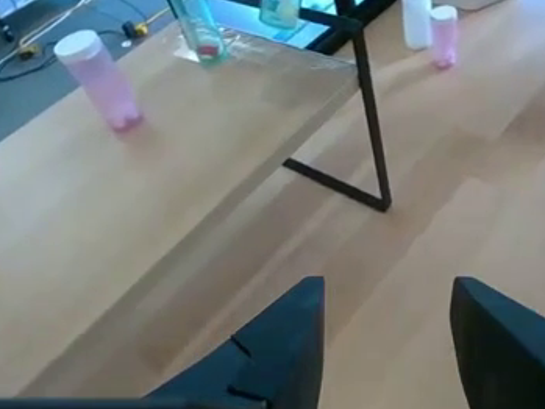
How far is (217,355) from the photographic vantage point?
72mm

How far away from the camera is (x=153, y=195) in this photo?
0.309 meters

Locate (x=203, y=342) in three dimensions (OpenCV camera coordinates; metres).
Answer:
(-0.053, 0.109, 0.406)

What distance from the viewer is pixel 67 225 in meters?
0.312

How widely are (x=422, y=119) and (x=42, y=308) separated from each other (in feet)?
1.257

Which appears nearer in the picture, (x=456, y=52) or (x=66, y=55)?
(x=66, y=55)

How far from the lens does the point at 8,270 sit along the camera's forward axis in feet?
0.980

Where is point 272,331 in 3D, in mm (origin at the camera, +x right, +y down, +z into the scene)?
(0, 20, 79)

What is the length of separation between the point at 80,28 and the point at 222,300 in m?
2.922

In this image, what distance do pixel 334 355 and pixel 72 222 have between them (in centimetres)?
19.7

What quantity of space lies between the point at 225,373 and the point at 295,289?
0.035 meters

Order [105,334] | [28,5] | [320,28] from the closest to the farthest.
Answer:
[105,334], [320,28], [28,5]

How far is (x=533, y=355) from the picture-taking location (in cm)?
6.6

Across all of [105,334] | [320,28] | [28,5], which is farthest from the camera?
[28,5]

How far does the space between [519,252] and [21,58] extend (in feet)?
10.213

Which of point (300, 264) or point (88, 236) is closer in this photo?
point (88, 236)

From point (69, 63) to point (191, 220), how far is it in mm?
128

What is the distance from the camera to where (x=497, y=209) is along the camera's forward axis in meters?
0.407

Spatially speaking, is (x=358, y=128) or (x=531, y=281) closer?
(x=531, y=281)

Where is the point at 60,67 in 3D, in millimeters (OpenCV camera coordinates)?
(-1065, -693, 2747)

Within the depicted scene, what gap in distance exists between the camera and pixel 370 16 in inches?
25.74

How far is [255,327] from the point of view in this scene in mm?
81

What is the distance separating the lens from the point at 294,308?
0.291ft
